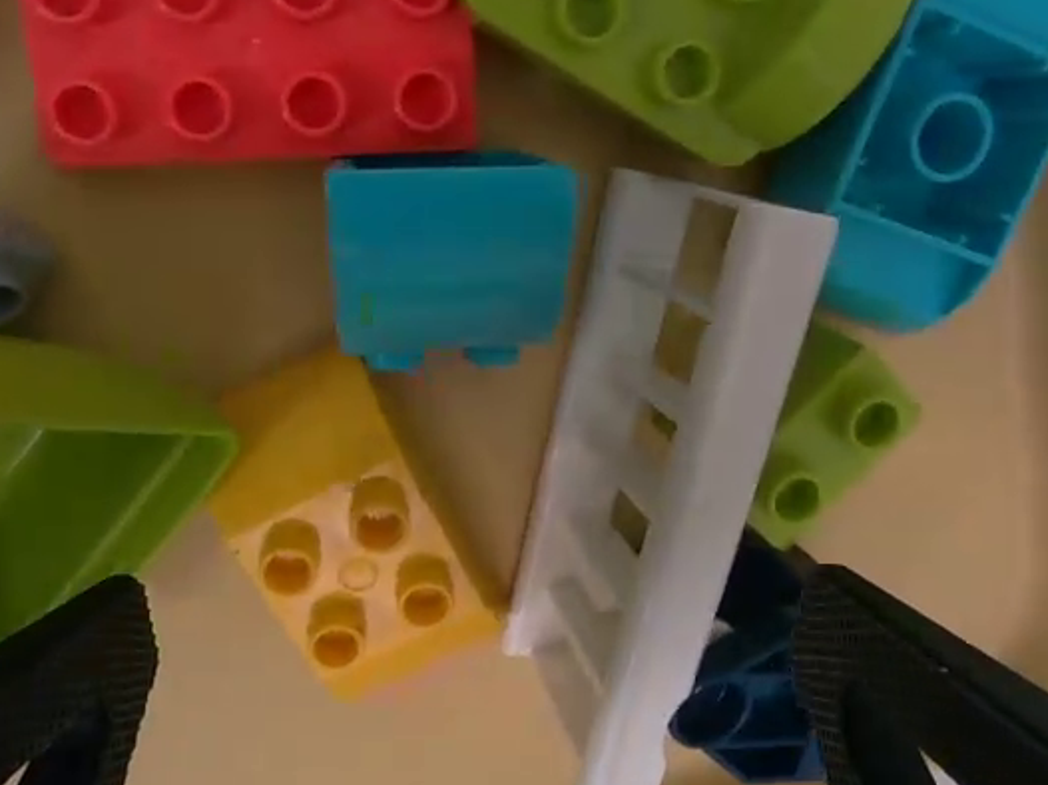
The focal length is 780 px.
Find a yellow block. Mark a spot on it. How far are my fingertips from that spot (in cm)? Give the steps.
Where the fingertips would meet: at (477, 614), depth ~ 9.5 cm
Yellow block: at (357, 558), depth ~ 12.9 cm
Ahead = object depth - fingertip depth = 12.9 - 9.5 = 3.4 cm
Right of the fingertips ~ -2.0 cm
Down from the fingertips ~ 0.3 cm
Distance = sqrt(ahead**2 + right**2 + down**2) = sqrt(3.4**2 + (-2.0)**2 + 0.3**2) = 4.0 cm
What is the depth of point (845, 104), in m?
0.12
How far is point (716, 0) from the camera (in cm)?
10.8
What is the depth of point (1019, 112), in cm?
11.9
